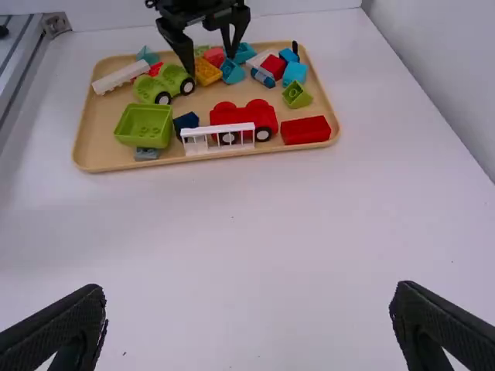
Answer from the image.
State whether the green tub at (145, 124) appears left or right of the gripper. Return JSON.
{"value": "left"}
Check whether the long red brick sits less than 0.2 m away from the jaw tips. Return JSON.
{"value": false}
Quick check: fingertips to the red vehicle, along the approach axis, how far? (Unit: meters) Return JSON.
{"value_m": 0.361}
